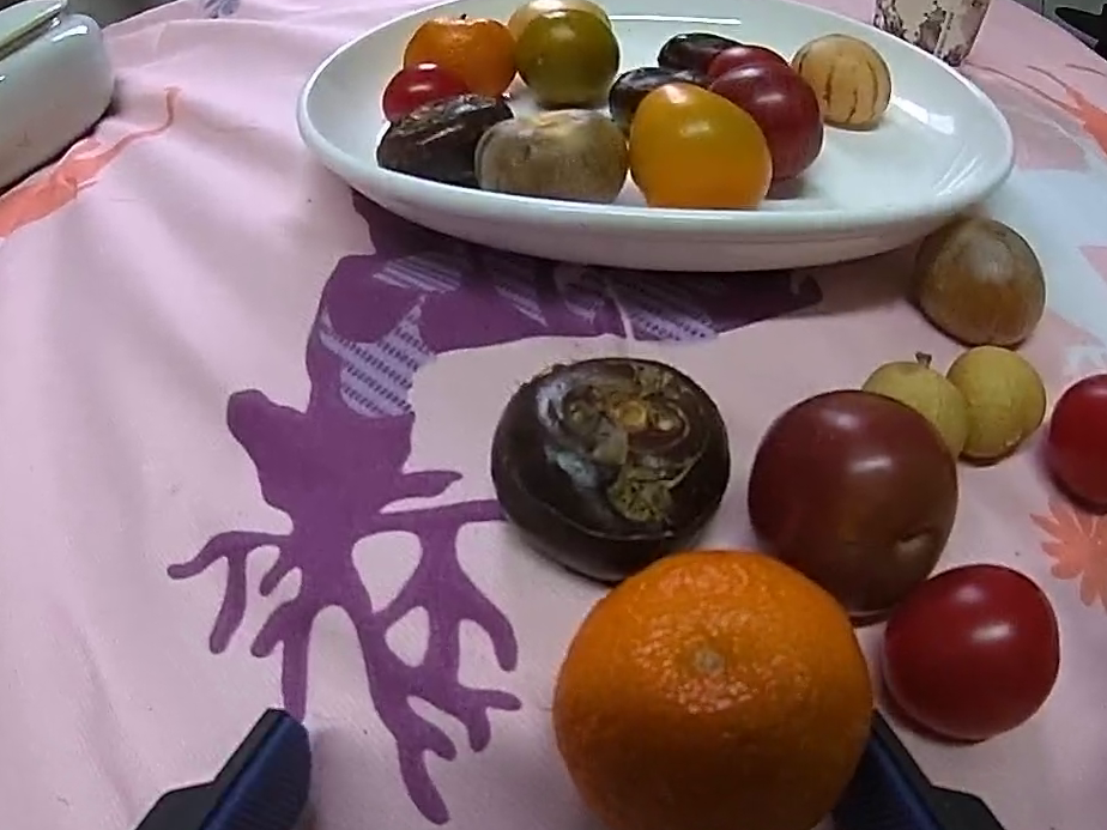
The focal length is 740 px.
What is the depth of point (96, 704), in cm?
12.3
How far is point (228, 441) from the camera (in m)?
0.162
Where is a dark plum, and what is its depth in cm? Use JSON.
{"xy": [856, 502], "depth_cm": 11.4}
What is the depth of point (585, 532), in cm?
12.3
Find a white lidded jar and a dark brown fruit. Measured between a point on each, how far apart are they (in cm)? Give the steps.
White lidded jar: at (6, 96), depth ~ 24.4 cm
Dark brown fruit: at (610, 466), depth ~ 12.4 cm
Offset across the image ~ 35.4 cm
Depth offset = 24.4 - 12.4 = 12.0 cm
Distance = sqrt(offset across the image**2 + depth offset**2) = sqrt(35.4**2 + 12.0**2) = 37.4 cm
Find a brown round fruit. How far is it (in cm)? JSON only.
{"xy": [979, 282], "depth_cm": 16.7}
